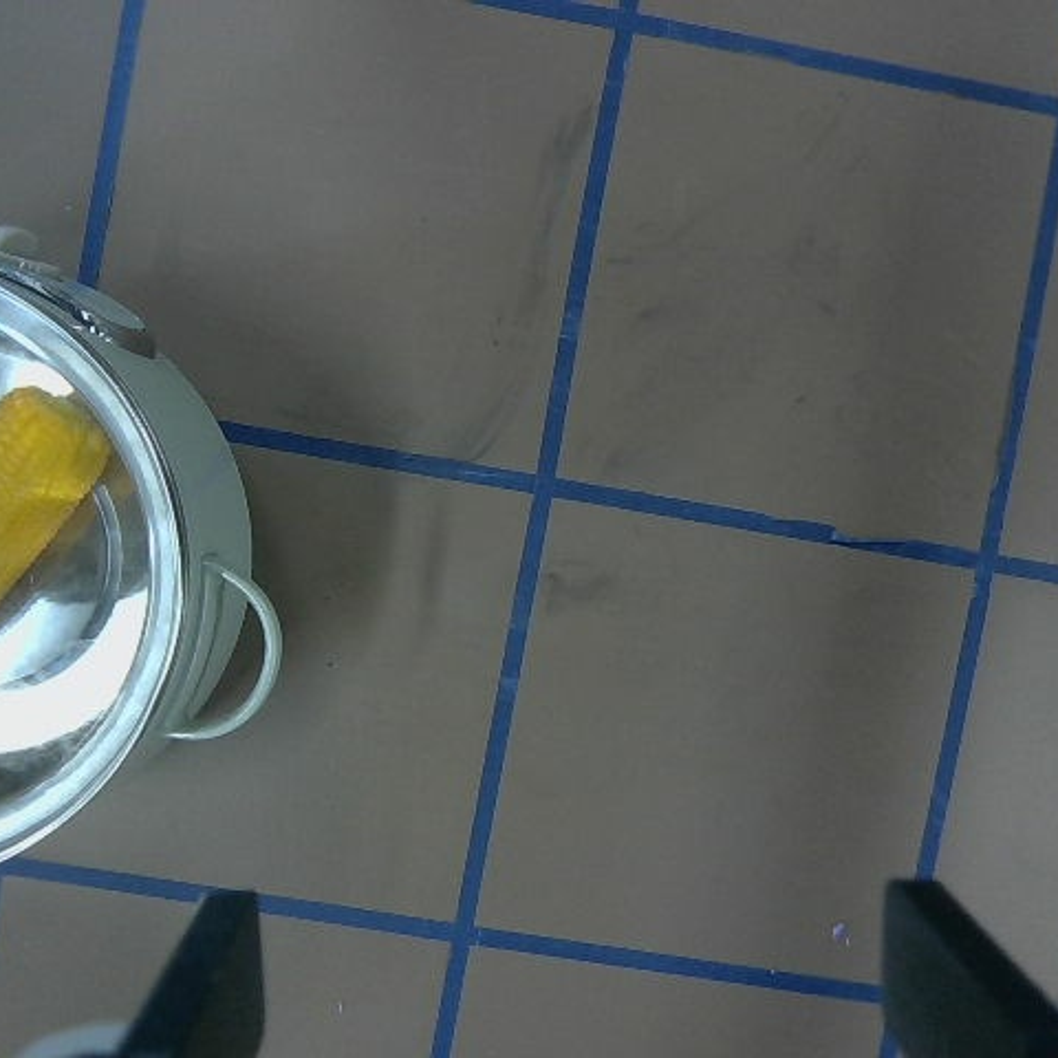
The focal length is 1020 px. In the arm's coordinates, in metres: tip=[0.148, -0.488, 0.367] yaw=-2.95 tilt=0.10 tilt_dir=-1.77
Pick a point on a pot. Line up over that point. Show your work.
Pot: pixel (20, 594)
Going straight down, the gripper lands at: (488, 641)
Error right in the picture: about -0.202 m
Error up in the picture: about 0.035 m
Picture right, in the arm's axes = (cos(yaw), sin(yaw)) = (cos(-2.95), sin(-2.95)) = (-0.982, -0.190)
Picture up, in the arm's axes = (-sin(yaw), cos(yaw)) = (0.190, -0.982)
Move = error right * picture right + error up * picture up = -0.202 * (-0.982, -0.190) + 0.035 * (0.190, -0.982) = (0.205, 0.004) m
New position = tip + move = (0.148, -0.488) + (0.205, 0.004) = (0.353, -0.484) m
Distance to move = sqrt(0.205^2 + 0.004^2) = 0.205 m
Lined up before moving (within 0.02 m)? 0.205 >= 0.02, so no
